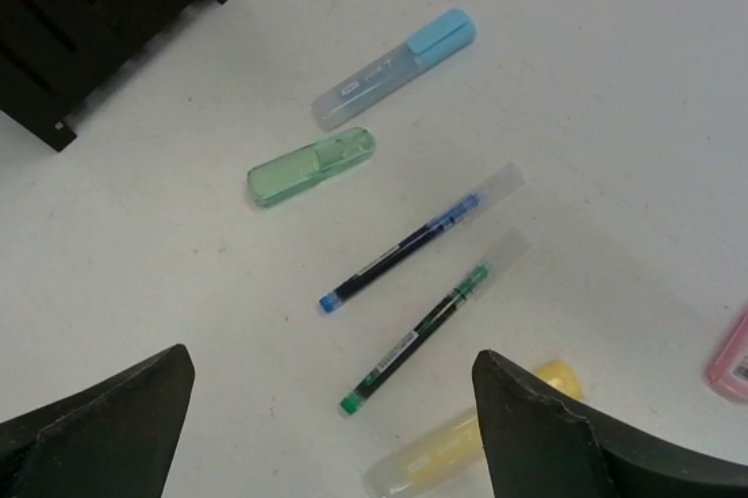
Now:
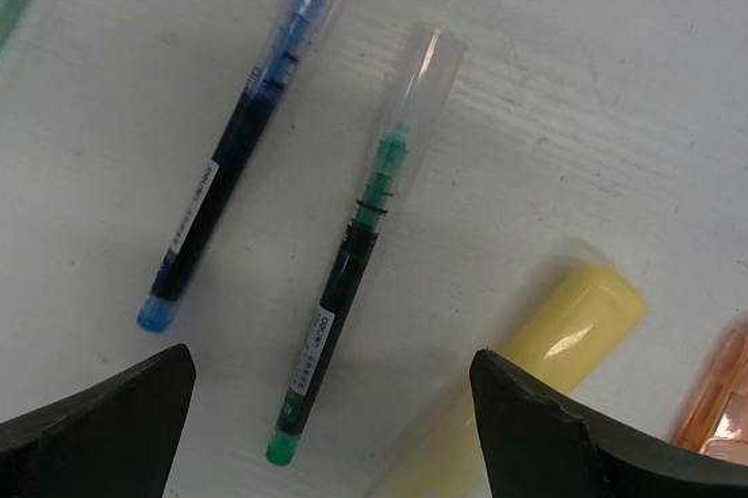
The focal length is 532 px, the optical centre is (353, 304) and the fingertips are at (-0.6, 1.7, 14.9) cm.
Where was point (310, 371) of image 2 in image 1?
[391, 360]
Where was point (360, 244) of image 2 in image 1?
[447, 307]
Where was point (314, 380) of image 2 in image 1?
[391, 366]
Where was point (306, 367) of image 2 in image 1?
[390, 357]
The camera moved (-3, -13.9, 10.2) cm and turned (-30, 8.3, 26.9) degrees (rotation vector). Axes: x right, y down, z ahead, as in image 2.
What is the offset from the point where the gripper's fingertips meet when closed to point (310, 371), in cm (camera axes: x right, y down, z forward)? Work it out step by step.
Match in image 1: (391, 360)
Lens distortion: small
With the camera's turn undone = (391, 360) rotated by (30, -8.3, -26.9) degrees = (268, 71)
Parallax in y = 71 − 371 = -300 px
Pixels from centre = 71 − 304 = -233 px
Depth = (focal length × move down − pixels from centre × move ahead) / parallax = (532 × (-13.9) − (-233) × 10.2) / (-300) = (-7394.8 − (-2376.6)) / (-300) = -5018.2 / (-300) = 16.7 cm
Right of the camera = (x − centre x) × depth / focal length = (310 − 353) × 16.7 / 532 = -1.3 cm
Down from the camera = (y − centre y) × depth / focal length = (371 − 304) × 16.7 / 532 = 2.1 cm
Offset = (right, down, depth) − fingertips = (-1.3, 2.1, 16.7) − (-0.6, 1.7, 14.9) = (-0.7, 0.4, 1.8) cm
Between the fingers? maybe
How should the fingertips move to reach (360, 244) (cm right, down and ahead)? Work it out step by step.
Match in image 1: (447, 307)
Lens distortion: small
With the camera's turn undone = (447, 307) rotated by (30, -8.3, -26.9) degrees = (296, -19)
Parallax in y = -19 − 244 = -263 px
Pixels from centre = -19 − 304 = -323 px
Depth = (focal length × move down − pixels from centre × move ahead) / parallax = (532 × (-13.9) − (-323) × 10.2) / (-263) = (-7394.8 − (-3294.6)) / (-263) = -4100.2 / (-263) = 15.6 cm
Right of the camera = (x − centre x) × depth / focal length = (360 − 353) × 15.6 / 532 = 0.2 cm
Down from the camera = (y − centre y) × depth / focal length = (244 − 304) × 15.6 / 532 = -1.8 cm
Offset = (right, down, depth) − fingertips = (0.2, -1.8, 15.6) − (-0.6, 1.7, 14.9) = (0.8, -3.5, 0.7) cm
Between the fingers? no
